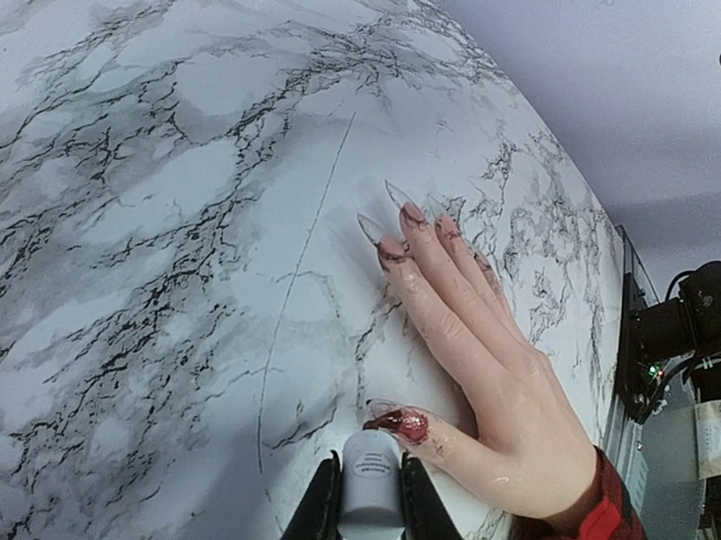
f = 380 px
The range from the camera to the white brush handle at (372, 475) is 8.1 centimeters.
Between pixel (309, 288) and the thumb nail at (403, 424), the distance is 6.3 centimeters.
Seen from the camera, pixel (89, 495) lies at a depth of 7.7 centimeters.
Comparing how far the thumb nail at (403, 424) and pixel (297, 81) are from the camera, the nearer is the thumb nail at (403, 424).
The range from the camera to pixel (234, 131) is 15.3 centimeters.
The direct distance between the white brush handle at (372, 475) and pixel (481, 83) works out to 38.1 centimeters.
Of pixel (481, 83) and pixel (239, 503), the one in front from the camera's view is pixel (239, 503).
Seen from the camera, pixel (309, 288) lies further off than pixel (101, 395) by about 5.6 centimeters.
